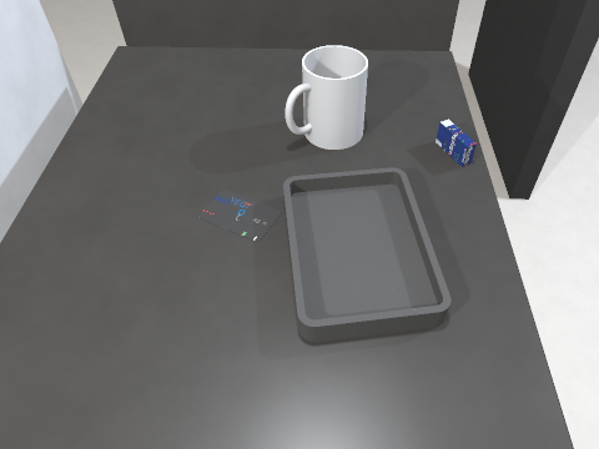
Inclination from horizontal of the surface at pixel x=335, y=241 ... 0 degrees
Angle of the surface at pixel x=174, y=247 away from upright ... 90 degrees
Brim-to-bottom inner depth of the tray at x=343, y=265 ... 2.1 centimeters
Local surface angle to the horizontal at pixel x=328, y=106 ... 90 degrees
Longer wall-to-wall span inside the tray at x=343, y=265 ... 19.3 centimeters
